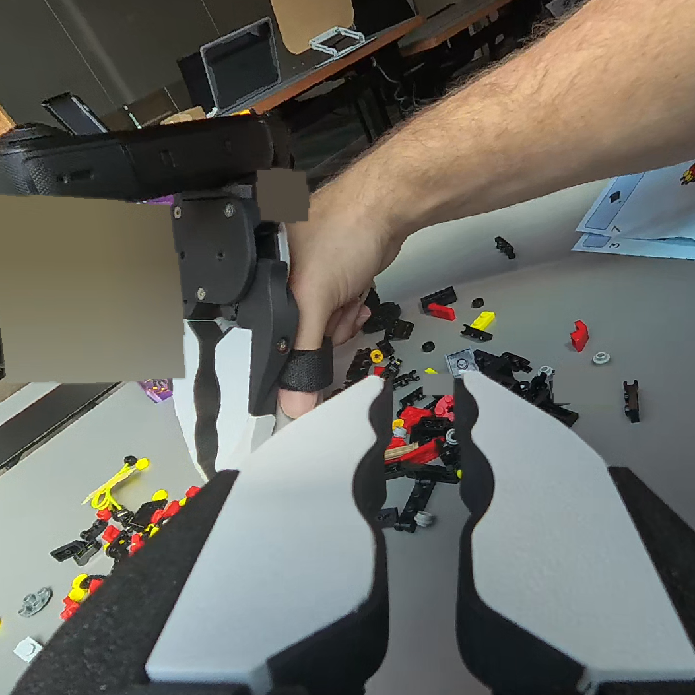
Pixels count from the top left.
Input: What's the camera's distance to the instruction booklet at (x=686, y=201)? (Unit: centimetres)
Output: 30.9 centimetres
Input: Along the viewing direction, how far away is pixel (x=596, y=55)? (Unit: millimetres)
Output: 241 millimetres
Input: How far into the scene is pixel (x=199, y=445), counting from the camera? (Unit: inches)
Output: 11.2 inches
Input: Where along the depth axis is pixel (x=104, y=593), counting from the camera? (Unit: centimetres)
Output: 7.3 centimetres
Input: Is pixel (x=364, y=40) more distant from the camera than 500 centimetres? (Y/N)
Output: N
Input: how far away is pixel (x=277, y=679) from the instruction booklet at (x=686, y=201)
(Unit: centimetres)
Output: 35.3 centimetres
